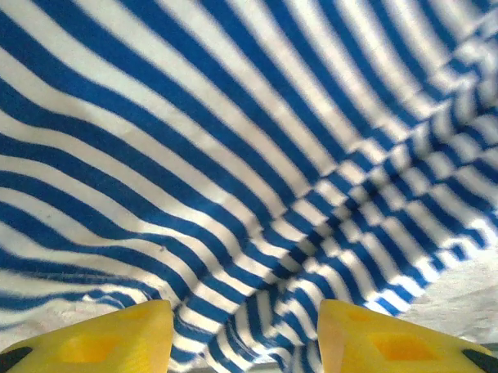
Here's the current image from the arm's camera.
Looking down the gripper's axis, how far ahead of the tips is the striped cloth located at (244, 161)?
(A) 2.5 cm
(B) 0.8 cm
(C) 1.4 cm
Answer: A
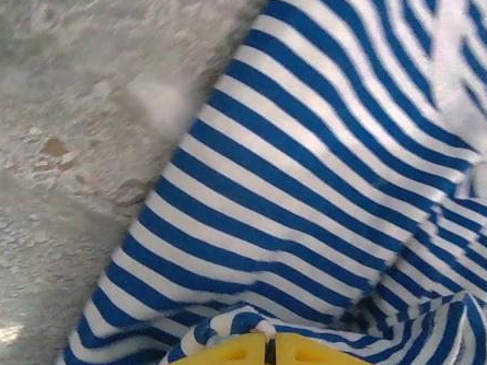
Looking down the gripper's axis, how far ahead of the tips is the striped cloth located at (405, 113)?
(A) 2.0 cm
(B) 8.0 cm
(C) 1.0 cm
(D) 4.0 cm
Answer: B
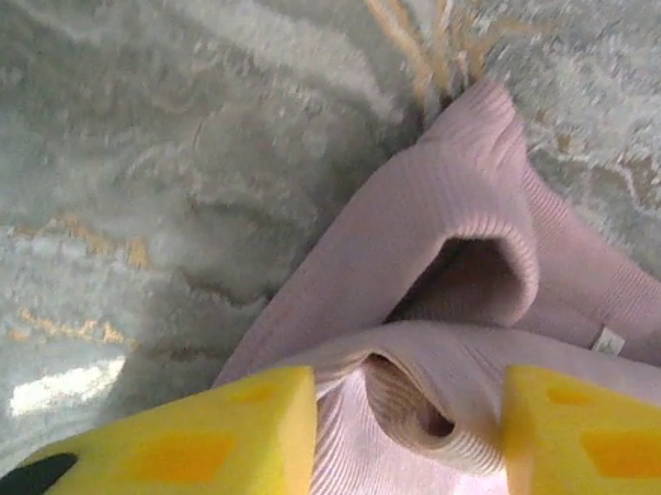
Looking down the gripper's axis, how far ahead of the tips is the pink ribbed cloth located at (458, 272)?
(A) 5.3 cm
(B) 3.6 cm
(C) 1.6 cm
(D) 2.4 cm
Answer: A
